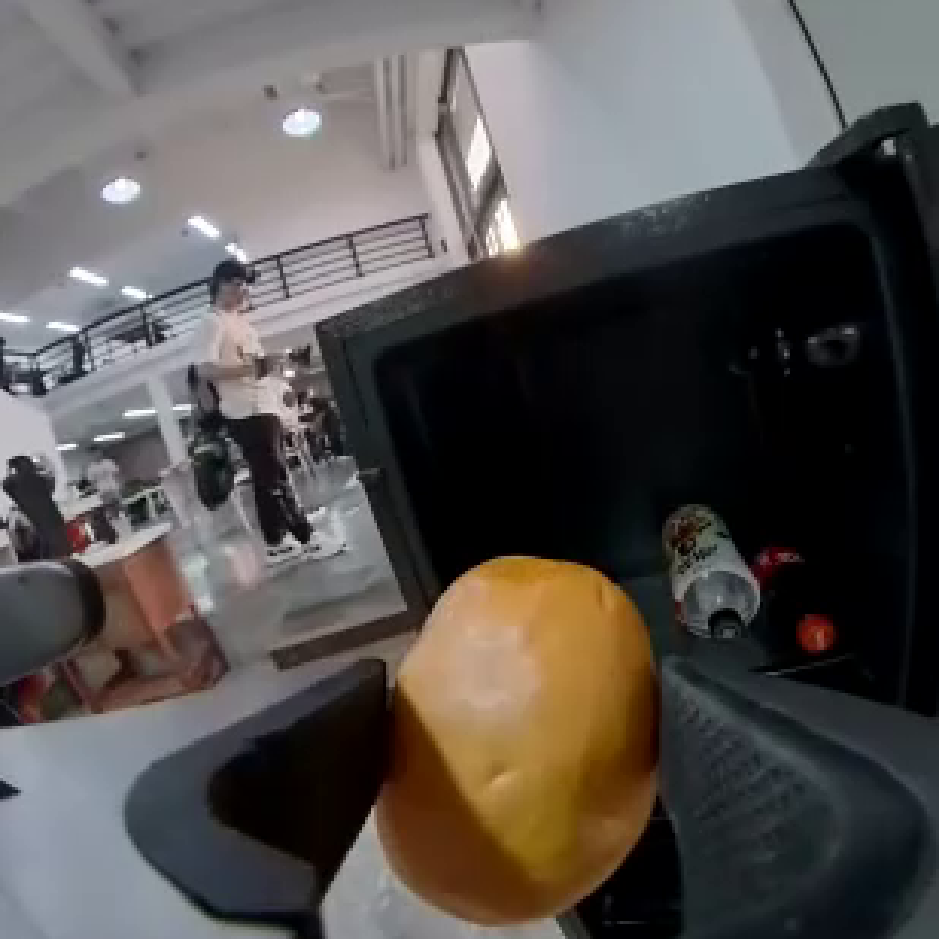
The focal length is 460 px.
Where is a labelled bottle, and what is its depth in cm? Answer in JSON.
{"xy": [706, 563], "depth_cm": 43.3}
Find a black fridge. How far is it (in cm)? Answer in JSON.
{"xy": [536, 381], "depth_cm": 60.8}
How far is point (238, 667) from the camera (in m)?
1.966
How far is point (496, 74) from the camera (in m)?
2.879
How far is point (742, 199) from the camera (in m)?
0.235
